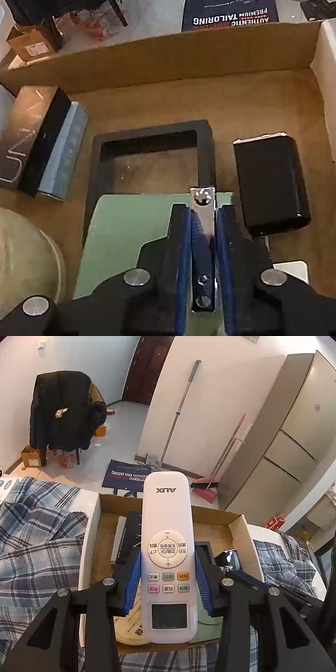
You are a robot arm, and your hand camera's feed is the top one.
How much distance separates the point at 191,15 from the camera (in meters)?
1.390

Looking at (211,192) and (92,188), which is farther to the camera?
(92,188)

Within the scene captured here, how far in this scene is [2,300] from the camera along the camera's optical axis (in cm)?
12.8

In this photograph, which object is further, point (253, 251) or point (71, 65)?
point (71, 65)

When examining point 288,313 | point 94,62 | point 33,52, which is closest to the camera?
point 288,313

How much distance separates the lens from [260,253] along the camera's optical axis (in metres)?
0.088

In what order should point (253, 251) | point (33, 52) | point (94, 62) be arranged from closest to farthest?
point (253, 251) < point (94, 62) < point (33, 52)

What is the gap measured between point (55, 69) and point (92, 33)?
1497 mm

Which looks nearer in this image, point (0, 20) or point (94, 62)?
point (0, 20)

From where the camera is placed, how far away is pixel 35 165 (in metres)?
0.179

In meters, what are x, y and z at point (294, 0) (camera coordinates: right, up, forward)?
(0.564, 0.745, 1.250)

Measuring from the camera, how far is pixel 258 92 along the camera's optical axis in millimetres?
186

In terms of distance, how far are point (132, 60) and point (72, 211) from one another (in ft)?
0.327

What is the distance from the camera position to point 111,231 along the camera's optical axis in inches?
5.92

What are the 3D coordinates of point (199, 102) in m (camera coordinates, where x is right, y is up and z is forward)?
(0.019, 0.039, 0.195)

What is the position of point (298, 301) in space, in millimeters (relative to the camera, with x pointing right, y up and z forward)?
(29, -31, 66)

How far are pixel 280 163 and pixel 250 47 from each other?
7.6 cm

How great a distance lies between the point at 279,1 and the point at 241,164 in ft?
4.698

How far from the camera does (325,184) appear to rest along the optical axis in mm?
154

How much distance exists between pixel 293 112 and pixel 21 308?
0.540ft

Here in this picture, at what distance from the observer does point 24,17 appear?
1.273 m

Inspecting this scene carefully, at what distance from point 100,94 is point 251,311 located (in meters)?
0.187

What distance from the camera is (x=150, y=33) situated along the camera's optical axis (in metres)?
1.428
